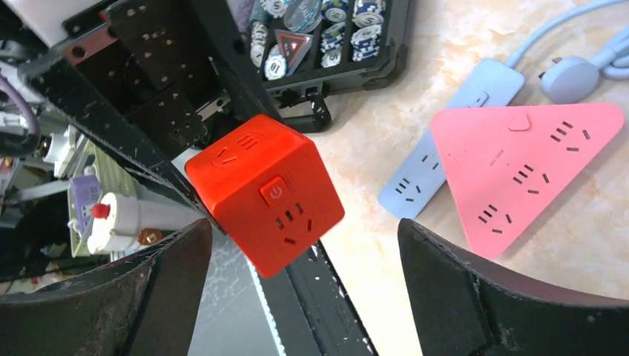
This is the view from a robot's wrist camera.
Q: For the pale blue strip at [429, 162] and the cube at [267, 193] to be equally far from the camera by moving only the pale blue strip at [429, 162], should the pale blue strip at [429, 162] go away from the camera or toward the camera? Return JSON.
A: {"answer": "toward the camera"}
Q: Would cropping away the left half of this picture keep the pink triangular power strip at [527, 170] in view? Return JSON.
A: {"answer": "yes"}
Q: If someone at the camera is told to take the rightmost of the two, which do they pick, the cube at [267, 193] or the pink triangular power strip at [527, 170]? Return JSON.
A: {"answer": "the pink triangular power strip"}
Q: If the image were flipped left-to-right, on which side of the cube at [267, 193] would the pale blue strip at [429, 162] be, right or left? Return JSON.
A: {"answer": "left"}
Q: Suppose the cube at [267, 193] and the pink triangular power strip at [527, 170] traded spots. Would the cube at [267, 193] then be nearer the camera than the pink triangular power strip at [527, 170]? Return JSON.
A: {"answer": "no"}
